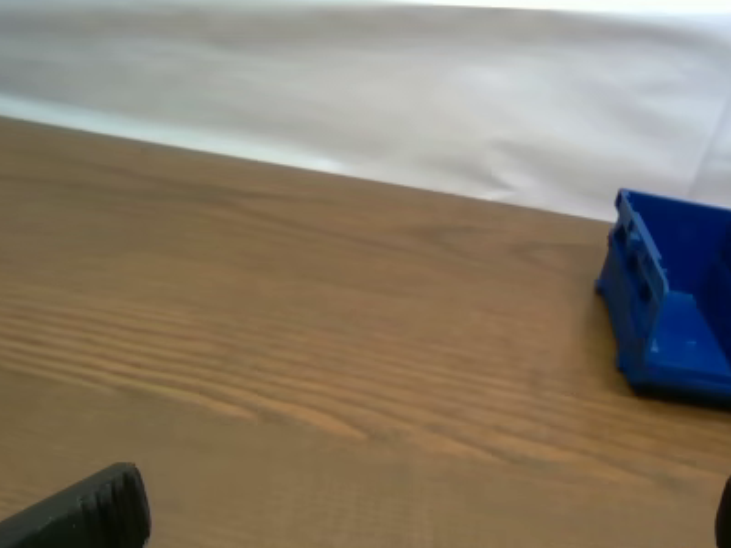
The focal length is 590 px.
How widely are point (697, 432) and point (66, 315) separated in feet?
1.309

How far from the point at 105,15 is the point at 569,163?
1.506 ft

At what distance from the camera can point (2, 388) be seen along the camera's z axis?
333mm

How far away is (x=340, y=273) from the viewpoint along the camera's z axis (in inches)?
18.19

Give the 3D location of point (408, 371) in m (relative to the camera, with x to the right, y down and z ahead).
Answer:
(0.028, 0.061, 0.370)

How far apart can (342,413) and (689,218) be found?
309 millimetres

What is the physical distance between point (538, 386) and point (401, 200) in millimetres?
271

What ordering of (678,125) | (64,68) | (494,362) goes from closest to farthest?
(494,362), (678,125), (64,68)

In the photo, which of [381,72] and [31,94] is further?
[31,94]

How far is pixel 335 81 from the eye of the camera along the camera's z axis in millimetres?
567

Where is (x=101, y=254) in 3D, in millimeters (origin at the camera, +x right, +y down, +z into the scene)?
(-191, -14, 451)

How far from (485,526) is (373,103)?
1.345ft

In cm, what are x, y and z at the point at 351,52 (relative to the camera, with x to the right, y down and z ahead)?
(-1.1, -20.3, 55.0)

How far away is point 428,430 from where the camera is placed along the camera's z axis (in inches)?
12.98

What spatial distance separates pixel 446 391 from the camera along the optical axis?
35.6 centimetres

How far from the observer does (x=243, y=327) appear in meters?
0.393

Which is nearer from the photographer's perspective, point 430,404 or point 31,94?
point 430,404

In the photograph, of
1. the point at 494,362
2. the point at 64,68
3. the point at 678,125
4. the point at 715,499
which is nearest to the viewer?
the point at 715,499

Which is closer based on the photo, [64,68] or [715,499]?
[715,499]

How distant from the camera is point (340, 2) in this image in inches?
20.94

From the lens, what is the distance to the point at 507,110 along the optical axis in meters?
0.547

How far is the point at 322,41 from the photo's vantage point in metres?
0.551
